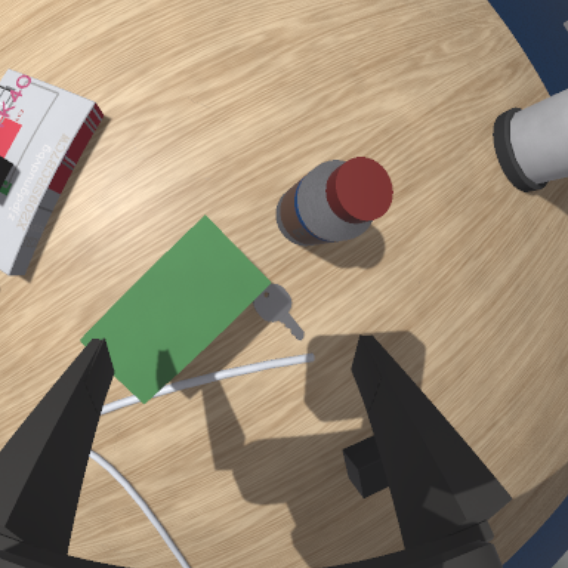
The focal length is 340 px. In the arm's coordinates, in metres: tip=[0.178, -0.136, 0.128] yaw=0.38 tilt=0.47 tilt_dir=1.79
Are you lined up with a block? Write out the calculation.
Block: pixel (176, 308)
Going straight down, the gripper lands at: (218, 313)
Gap right in the image ≈ -0.023 m
Gap up in the image ≈ 0.012 m
Image right, in the arm's axes = (cos(yaw), sin(yaw)) = (cos(0.38), sin(0.38)) = (0.929, 0.371)
Image up, in the arm's axes = (-sin(yaw), cos(yaw)) = (-0.371, 0.929)
Move = gap right × image right + gap up × image up = -0.023 × (0.929, 0.371) + 0.012 × (-0.371, 0.929) = (-0.026, 0.003) m
Goal = tip + move = (0.178, -0.136) + (-0.026, 0.003) = (0.152, -0.133) m
Distance to move = √((-0.026)² + 0.003²) = 0.026 m
Lined up (within 0.02 m)? 0.026 ≥ 0.02, so no
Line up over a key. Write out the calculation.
Key: pixel (277, 308)
Going straight down, the gripper lands at: (218, 313)
Gap right in the image ≈ 0.041 m
Gap up in the image ≈ 0.003 m
Image right, in the arm's axes = (cos(yaw), sin(yaw)) = (cos(0.38), sin(0.38)) = (0.929, 0.371)
Image up, in the arm's axes = (-sin(yaw), cos(yaw)) = (-0.371, 0.929)
Move = gap right × image right + gap up × image up = 0.041 × (0.929, 0.371) + 0.003 × (-0.371, 0.929) = (0.037, 0.018) m
Goal = tip + move = (0.178, -0.136) + (0.037, 0.018) = (0.215, -0.118) m
Distance to move = √(0.037² + 0.018²) = 0.041 m
Already lined up (within 0.02 m)? 0.041 ≥ 0.02, so no
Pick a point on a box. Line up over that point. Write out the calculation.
Box: pixel (34, 178)
Going straight down, the gripper lands at: (218, 313)
Gap right in the image ≈ -0.125 m
Gap up in the image ≈ 0.092 m
Image right, in the arm's axes = (cos(yaw), sin(yaw)) = (cos(0.38), sin(0.38)) = (0.929, 0.371)
Image up, in the arm's axes = (-sin(yaw), cos(yaw)) = (-0.371, 0.929)
Move = gap right × image right + gap up × image up = -0.125 × (0.929, 0.371) + 0.092 × (-0.371, 0.929) = (-0.150, 0.039) m
Goal = tip + move = (0.178, -0.136) + (-0.150, 0.039) = (0.028, -0.097) m
Distance to move = √((-0.150)² + 0.039²) = 0.155 m
Already lined up (within 0.02 m)? 0.155 ≥ 0.02, so no
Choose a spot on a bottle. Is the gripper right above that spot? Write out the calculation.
Bottle: pixel (335, 201)
Going straight down, the gripper lands at: (218, 313)
Gap right in the image ≈ 0.050 m
Gap up in the image ≈ 0.062 m
Image right, in the arm's axes = (cos(yaw), sin(yaw)) = (cos(0.38), sin(0.38)) = (0.929, 0.371)
Image up, in the arm's axes = (-sin(yaw), cos(yaw)) = (-0.371, 0.929)
Move = gap right × image right + gap up × image up = 0.050 × (0.929, 0.371) + 0.062 × (-0.371, 0.929) = (0.023, 0.076) m
Goal = tip + move = (0.178, -0.136) + (0.023, 0.076) = (0.201, -0.060) m
Distance to move = √(0.023² + 0.076²) = 0.079 m
Lined up (within 0.02 m)? 0.079 ≥ 0.02, so no
